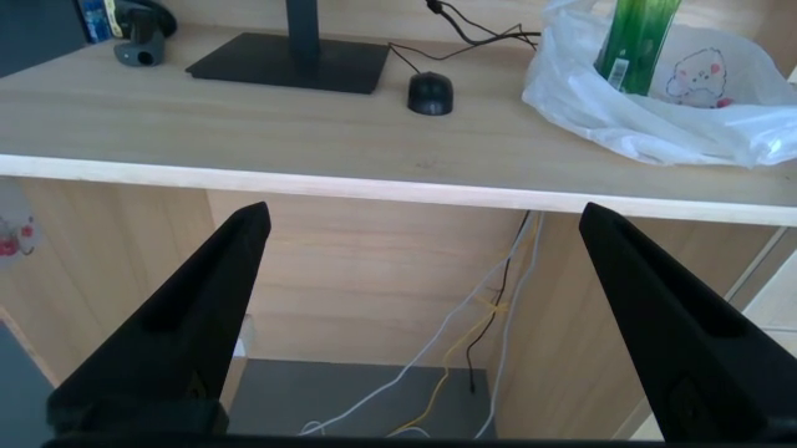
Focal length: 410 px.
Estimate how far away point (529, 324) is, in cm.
87.5
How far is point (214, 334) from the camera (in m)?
0.088
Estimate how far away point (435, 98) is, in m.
0.417
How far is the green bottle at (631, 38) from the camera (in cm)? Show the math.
Physical size ≈ 5.3 cm
Edge pixels: (610, 31), (660, 49)
Size in the image = √((660 - 610)² + (49 - 31)²) = 53 px
Depth = focal length · physical size / size in the image = 410 · 5.3 / 53 = 41.0 cm
